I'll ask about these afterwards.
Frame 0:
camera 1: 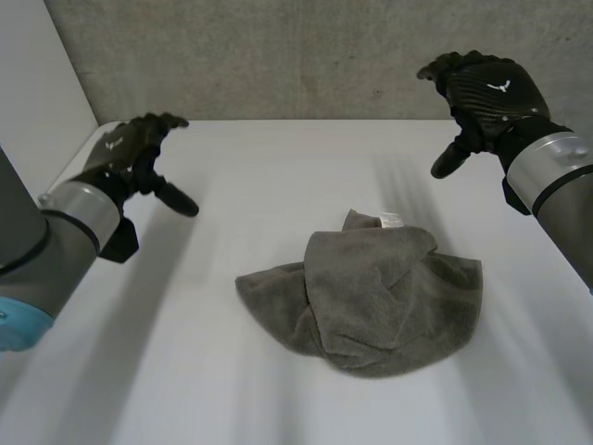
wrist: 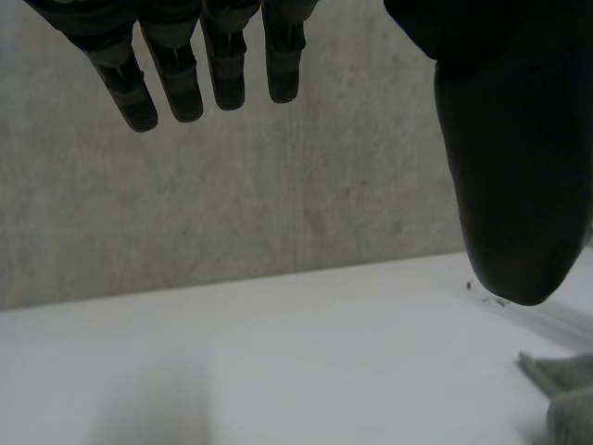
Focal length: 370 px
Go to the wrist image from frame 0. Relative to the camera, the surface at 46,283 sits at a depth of 592 mm.
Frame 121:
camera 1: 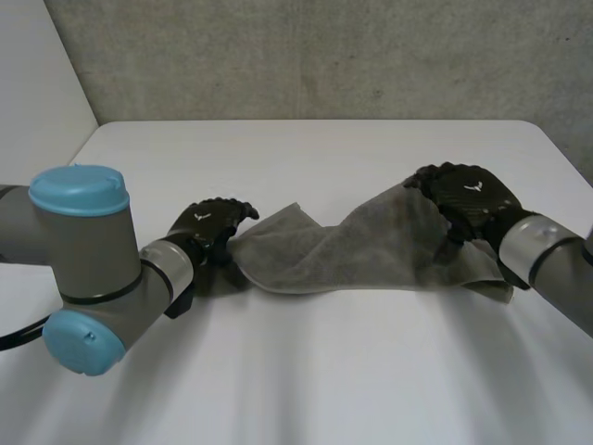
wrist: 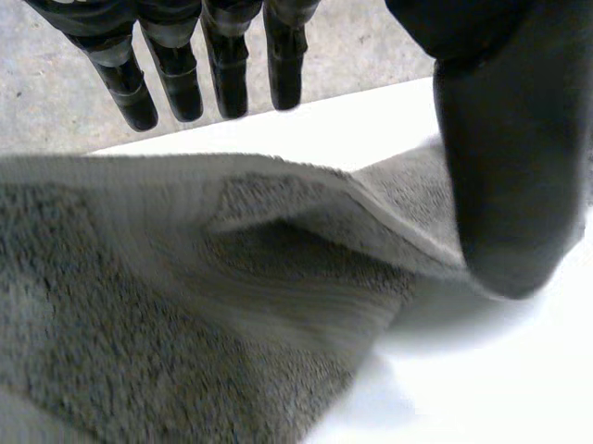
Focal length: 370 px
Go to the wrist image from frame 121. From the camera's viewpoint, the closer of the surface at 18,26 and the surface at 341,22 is the surface at 18,26.
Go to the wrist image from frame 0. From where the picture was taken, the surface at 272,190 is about 672 mm away.
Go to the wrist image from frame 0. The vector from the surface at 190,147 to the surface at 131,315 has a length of 286 mm.
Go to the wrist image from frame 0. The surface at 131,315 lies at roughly 539 mm from the camera.
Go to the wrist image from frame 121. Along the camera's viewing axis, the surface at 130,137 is 603 mm out.
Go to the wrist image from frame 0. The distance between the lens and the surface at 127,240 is 615 mm.
